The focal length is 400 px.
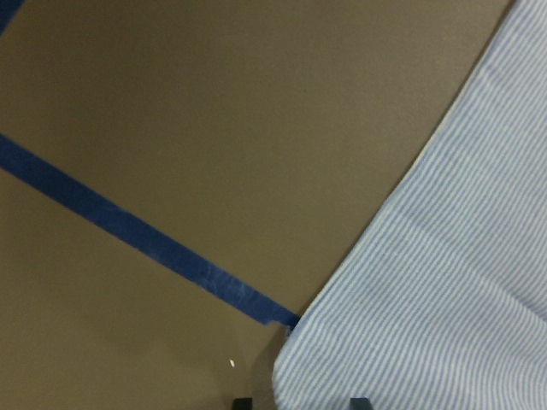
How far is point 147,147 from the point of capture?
141mm

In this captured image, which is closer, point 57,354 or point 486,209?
point 57,354

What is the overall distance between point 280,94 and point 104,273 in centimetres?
9.1

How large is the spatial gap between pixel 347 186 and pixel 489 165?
60 millimetres

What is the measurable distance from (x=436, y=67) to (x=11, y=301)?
0.179 meters

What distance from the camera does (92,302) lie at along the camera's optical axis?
0.142 metres

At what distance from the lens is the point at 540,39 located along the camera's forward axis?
161 mm

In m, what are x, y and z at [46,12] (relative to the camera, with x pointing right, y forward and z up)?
(-0.076, 0.132, 0.065)

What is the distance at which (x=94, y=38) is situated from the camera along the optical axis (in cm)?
13.5

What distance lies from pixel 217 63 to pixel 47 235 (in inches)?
3.34

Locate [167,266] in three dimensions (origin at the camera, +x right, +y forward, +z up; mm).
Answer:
(-39, 145, -22)

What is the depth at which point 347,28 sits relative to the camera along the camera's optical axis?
0.149m

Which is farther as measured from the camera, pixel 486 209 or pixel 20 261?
pixel 486 209

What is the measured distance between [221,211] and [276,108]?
43 mm

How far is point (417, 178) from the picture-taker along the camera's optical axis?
0.516ft

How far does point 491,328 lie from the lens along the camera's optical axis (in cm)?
16.8

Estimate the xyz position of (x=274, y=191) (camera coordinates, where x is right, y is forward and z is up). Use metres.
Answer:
(0.000, 0.150, 0.006)

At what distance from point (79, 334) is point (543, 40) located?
214 mm

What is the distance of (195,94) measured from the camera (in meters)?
0.142

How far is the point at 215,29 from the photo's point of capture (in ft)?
0.464
